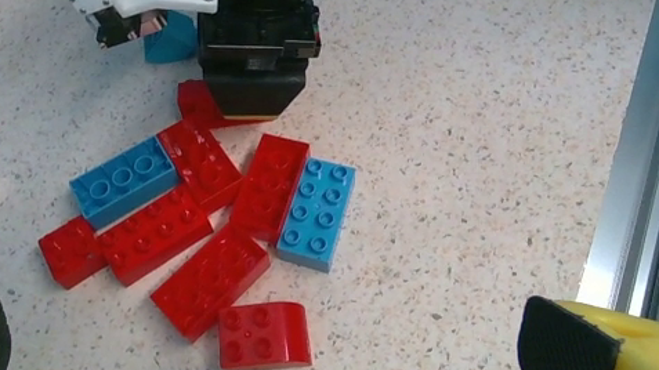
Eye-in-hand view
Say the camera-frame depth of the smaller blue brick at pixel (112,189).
34.8 centimetres.
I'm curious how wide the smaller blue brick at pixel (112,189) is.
Best guess: 3.7 centimetres.
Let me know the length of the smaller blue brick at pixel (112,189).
I make the smaller blue brick at pixel (112,189) about 6.4 centimetres.
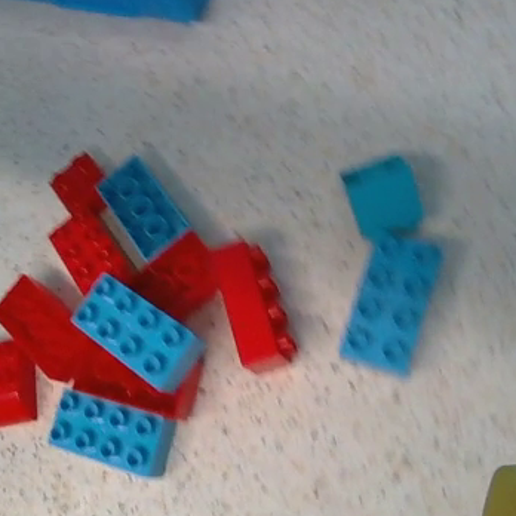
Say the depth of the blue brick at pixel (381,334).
26.9 centimetres.
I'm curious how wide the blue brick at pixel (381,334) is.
Best guess: 3.0 centimetres.
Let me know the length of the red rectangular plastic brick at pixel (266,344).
I make the red rectangular plastic brick at pixel (266,344) about 6.4 centimetres.
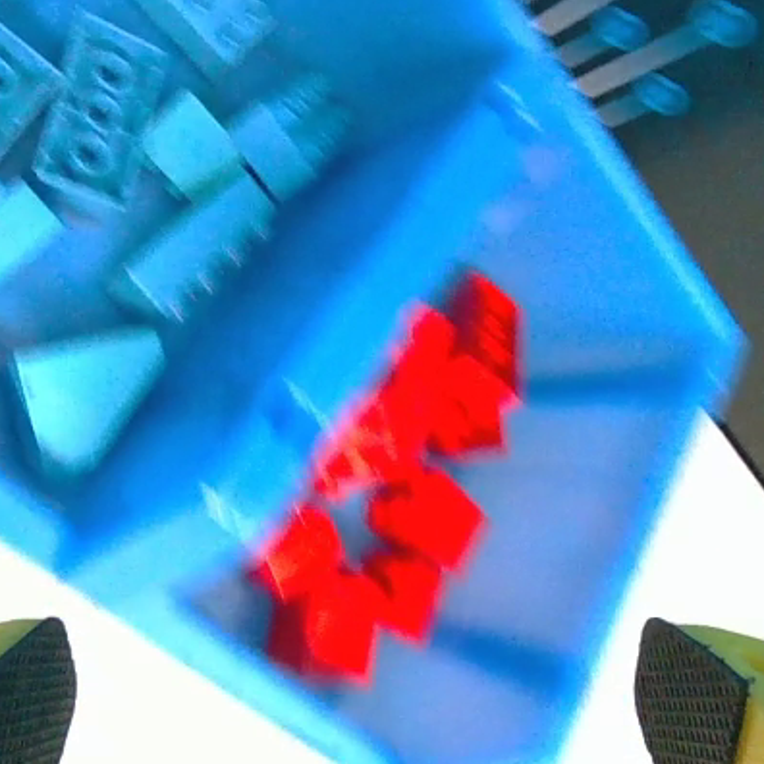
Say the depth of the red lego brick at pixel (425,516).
32.6 centimetres.
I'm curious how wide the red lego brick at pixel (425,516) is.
Best guess: 4.9 centimetres.
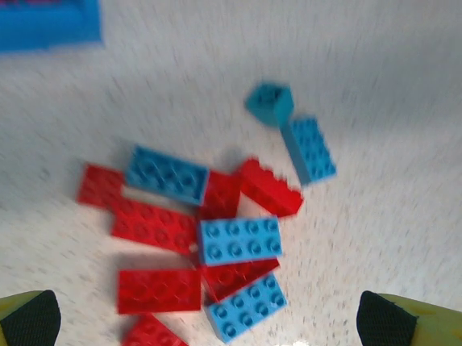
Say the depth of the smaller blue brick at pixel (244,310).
25.4 centimetres.
